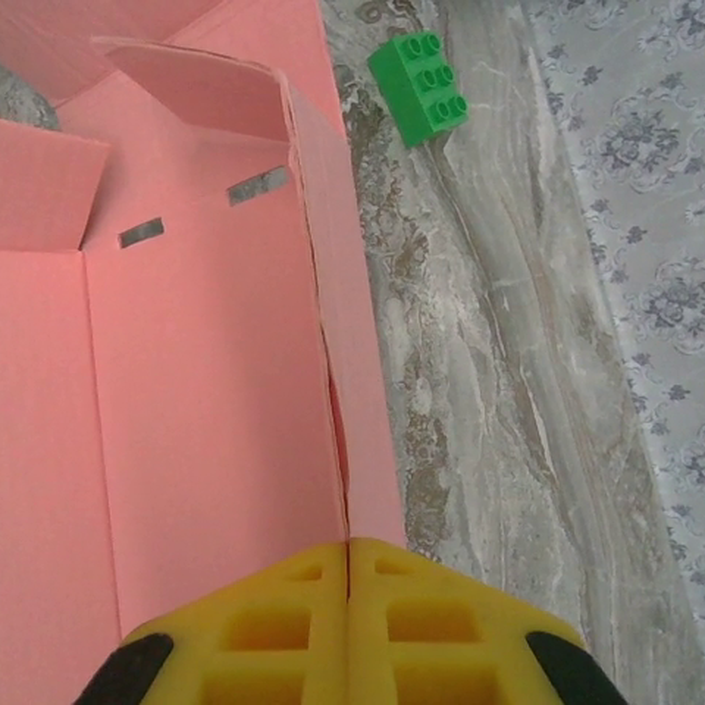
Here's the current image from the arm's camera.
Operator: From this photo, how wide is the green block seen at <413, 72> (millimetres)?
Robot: Probably around 38 mm.
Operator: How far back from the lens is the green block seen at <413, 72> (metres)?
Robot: About 0.273 m.
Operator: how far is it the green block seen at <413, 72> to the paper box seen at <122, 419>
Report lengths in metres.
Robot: Around 0.212 m, point to point.
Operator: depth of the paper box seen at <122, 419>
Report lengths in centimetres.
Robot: The paper box seen at <122, 419> sits about 16.2 cm away.
